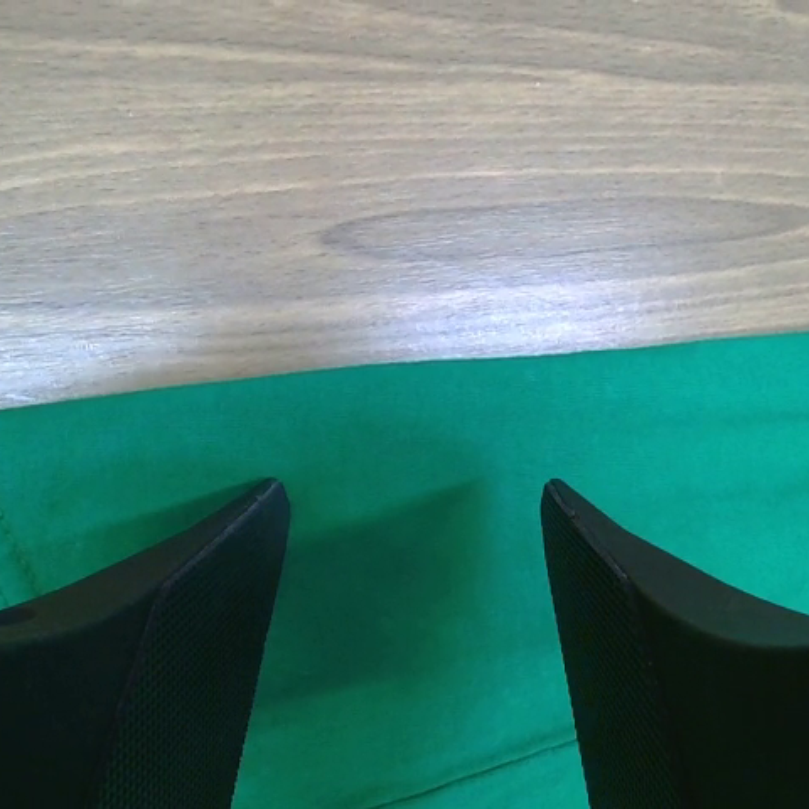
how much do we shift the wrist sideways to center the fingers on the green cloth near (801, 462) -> Right: 4.6 inches
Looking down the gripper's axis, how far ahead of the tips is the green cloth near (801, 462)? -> Roughly 1.3 inches
